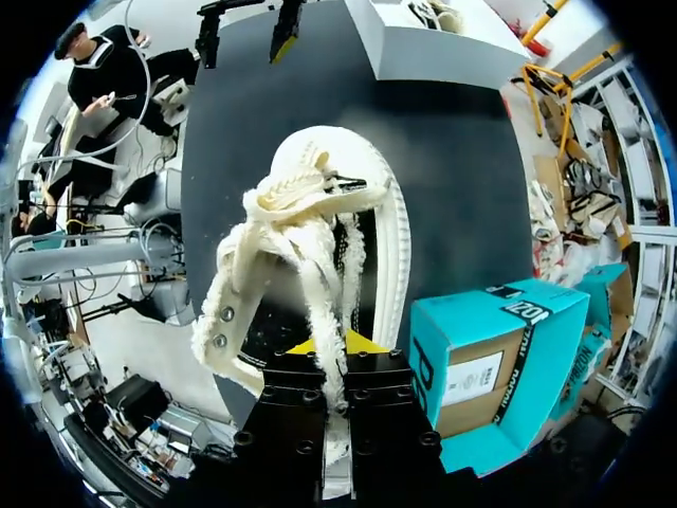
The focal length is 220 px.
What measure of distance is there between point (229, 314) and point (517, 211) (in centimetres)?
46.3

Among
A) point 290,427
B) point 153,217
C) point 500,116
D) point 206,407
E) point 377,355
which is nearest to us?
point 290,427

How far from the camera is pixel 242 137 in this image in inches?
13.26

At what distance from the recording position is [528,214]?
31.7 cm

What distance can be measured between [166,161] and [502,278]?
5.921 ft

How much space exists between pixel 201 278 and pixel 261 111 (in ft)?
1.075

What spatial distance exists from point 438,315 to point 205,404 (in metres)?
1.892

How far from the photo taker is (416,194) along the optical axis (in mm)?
329

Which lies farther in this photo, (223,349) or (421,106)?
(421,106)

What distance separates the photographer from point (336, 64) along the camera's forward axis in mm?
318

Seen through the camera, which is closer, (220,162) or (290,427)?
(290,427)

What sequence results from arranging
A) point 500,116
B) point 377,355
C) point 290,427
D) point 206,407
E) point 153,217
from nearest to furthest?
point 290,427
point 377,355
point 500,116
point 153,217
point 206,407

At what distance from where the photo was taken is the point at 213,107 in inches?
13.25

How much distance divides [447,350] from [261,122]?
436 mm

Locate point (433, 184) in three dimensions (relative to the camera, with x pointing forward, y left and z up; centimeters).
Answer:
(32.6, -15.1, 10.7)

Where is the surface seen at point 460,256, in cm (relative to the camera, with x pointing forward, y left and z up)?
(33.1, -20.0, -0.9)

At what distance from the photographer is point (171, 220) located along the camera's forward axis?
36.99 inches

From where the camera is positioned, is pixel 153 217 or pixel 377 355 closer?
pixel 377 355

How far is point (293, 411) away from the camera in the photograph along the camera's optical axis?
6.1 cm

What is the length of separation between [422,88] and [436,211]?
240 millimetres

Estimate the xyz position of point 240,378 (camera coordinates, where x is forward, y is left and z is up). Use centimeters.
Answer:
(10.1, 5.5, -7.1)

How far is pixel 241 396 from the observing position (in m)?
0.376

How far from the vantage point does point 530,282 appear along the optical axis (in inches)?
11.97
